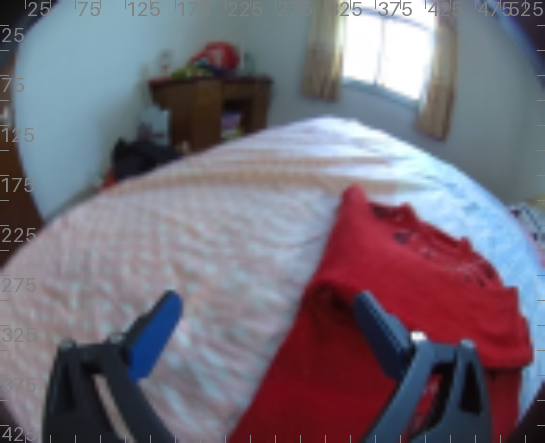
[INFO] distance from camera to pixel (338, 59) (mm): 1366
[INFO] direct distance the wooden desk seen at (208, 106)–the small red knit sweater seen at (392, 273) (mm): 1598
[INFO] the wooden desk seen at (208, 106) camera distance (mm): 1309
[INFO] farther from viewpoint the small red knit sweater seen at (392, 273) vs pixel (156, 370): small red knit sweater seen at (392, 273)
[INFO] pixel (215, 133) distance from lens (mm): 1526
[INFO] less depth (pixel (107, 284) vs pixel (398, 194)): pixel (107, 284)
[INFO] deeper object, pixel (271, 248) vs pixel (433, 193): pixel (433, 193)
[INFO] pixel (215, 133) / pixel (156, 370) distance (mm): 1712
